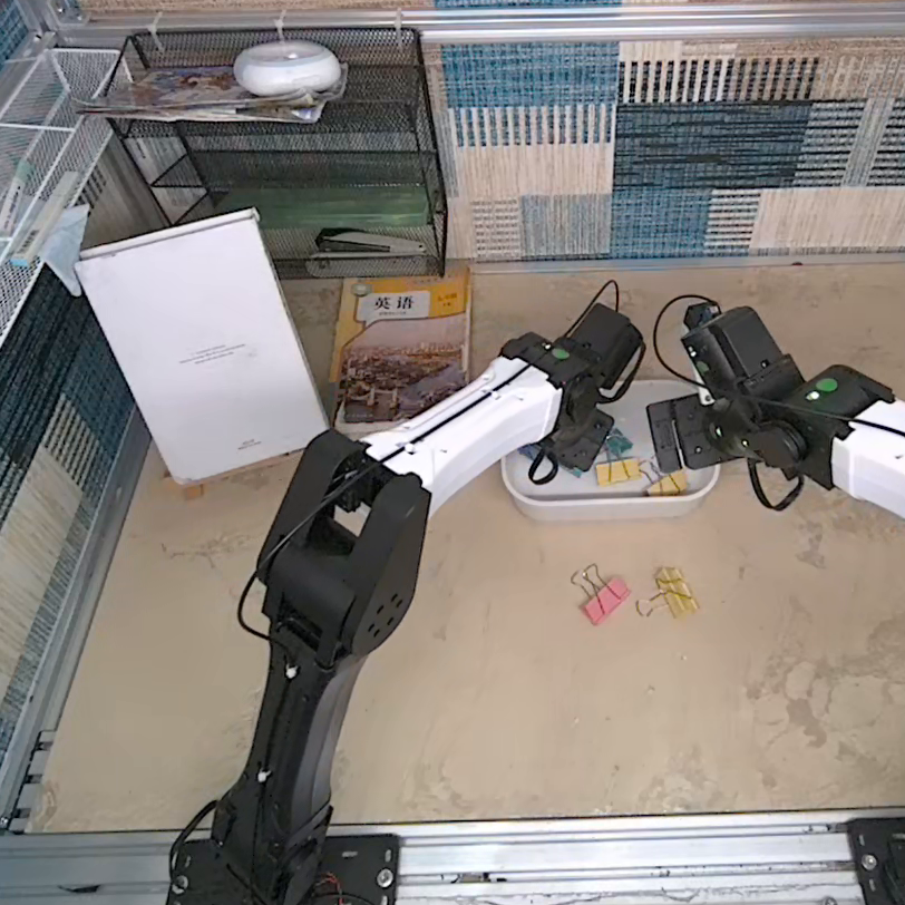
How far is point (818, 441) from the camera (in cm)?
58.7
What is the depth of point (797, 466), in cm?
61.3
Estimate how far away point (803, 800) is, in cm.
79.2
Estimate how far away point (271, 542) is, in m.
0.565
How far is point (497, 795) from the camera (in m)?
0.794
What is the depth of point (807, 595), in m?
0.919
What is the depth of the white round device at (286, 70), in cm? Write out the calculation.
Edge pixels: (233, 70), (339, 70)
Physical size ≈ 11.1 cm
Apparent size = 339 - 233 = 106 px
Focal length ≈ 850 px
Distance from the camera = focal length * physical size / apparent size = 850 * 11.1 / 106 = 89.0 cm
